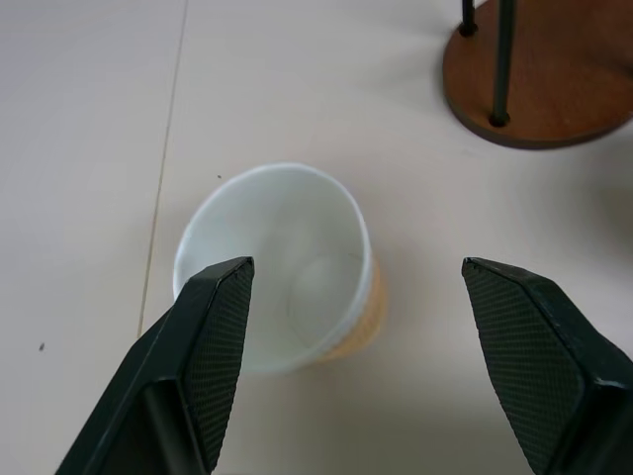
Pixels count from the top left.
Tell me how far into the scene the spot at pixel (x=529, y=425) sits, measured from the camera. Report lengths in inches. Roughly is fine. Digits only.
3
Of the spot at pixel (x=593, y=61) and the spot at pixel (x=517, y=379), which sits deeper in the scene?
spot at pixel (x=593, y=61)
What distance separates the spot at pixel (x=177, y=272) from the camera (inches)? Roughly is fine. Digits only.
6
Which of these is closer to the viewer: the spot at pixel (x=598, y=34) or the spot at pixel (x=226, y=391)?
spot at pixel (x=226, y=391)
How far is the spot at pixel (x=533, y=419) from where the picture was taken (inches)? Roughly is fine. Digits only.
3
